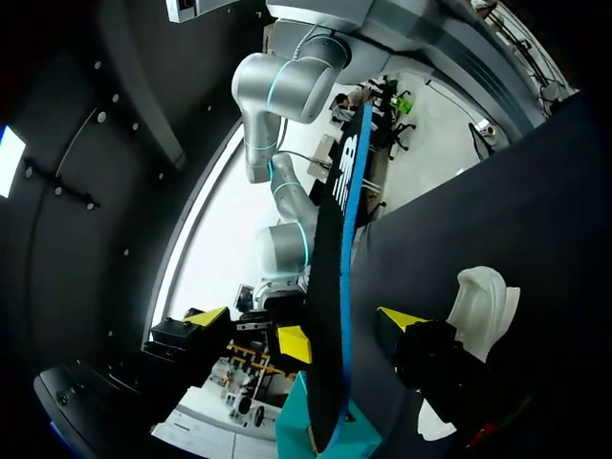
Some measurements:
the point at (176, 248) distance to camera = 2.5 m
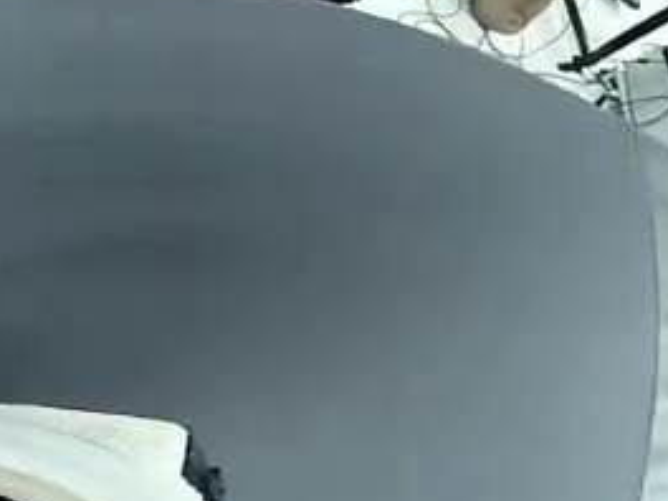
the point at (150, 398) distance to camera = 0.3 m
